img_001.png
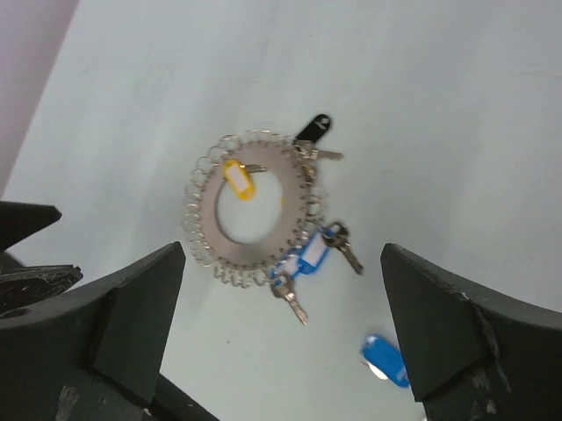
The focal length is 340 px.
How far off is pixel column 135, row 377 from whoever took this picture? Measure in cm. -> around 10.3 centimetres
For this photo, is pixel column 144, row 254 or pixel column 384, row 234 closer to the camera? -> pixel column 384, row 234
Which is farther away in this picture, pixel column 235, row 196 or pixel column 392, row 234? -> pixel column 235, row 196
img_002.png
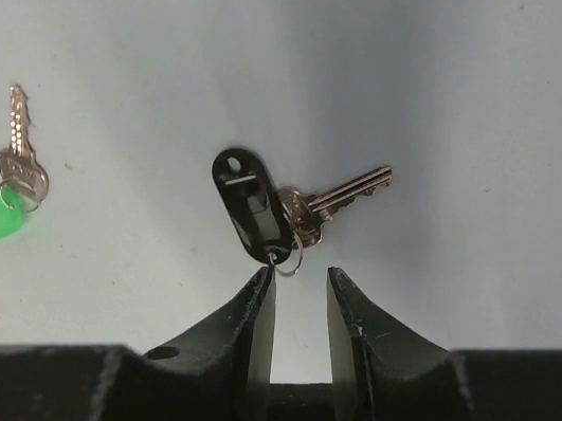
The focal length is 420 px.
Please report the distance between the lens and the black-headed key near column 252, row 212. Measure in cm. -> around 16.2 centimetres
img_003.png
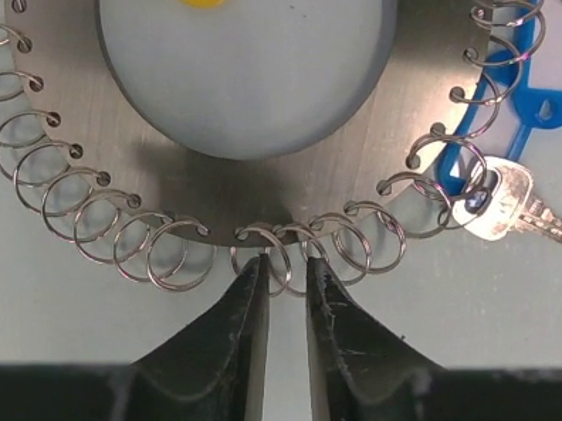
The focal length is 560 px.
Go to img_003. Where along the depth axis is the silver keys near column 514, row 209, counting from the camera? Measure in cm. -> around 17.2 centimetres
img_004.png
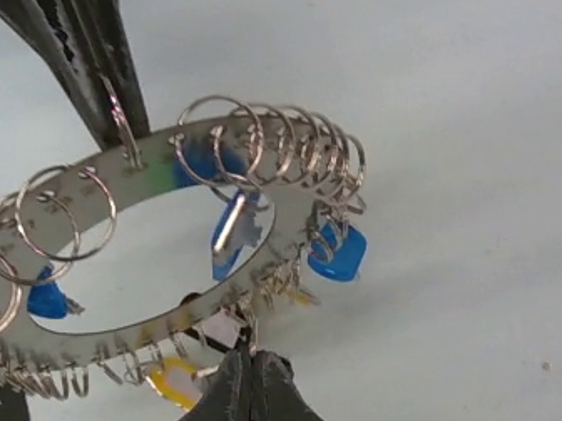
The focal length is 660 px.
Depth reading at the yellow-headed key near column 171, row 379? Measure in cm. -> around 30.0 centimetres
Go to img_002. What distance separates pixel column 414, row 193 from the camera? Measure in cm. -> around 14.2 centimetres
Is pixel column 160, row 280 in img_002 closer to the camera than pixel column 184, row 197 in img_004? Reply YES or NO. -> YES
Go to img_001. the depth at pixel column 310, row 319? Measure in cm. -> around 32.2 centimetres
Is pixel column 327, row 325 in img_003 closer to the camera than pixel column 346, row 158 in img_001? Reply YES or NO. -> YES
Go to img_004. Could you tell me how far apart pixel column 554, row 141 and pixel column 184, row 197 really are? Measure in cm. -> around 21.0 centimetres
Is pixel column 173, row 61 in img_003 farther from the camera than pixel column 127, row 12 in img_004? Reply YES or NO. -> NO
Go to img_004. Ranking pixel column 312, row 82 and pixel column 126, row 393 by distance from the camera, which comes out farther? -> pixel column 312, row 82
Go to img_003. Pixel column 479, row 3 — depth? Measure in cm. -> around 15.9 centimetres
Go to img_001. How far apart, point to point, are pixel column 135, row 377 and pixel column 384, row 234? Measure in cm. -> around 24.7 centimetres
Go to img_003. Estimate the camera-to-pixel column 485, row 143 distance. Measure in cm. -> around 17.1 centimetres
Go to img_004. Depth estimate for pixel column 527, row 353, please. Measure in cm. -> around 32.2 centimetres
